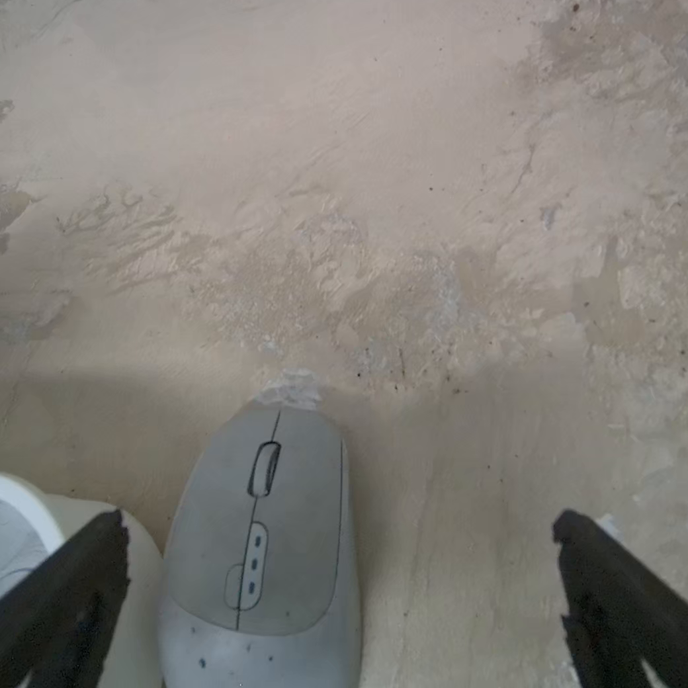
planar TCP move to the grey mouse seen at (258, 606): Left 26 mm / down 52 mm.
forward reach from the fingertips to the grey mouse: 18 mm.
